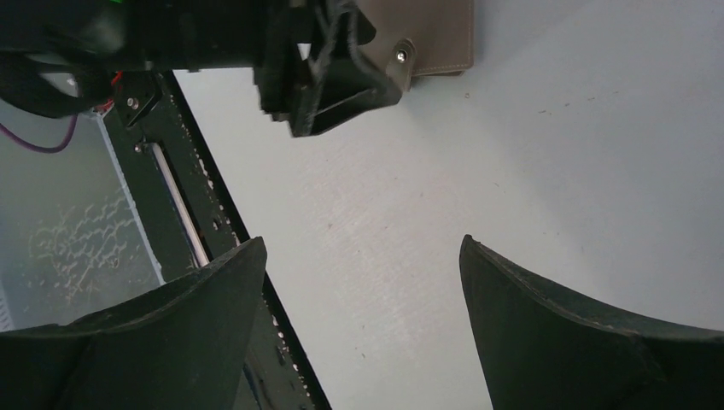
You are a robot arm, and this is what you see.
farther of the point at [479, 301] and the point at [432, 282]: The point at [432, 282].
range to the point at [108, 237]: 0.469m.
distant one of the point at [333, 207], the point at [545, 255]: The point at [333, 207].
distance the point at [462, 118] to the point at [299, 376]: 0.275m.
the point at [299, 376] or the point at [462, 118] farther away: The point at [299, 376].
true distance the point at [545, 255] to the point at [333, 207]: 0.179m.
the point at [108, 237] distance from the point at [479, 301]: 0.505m.
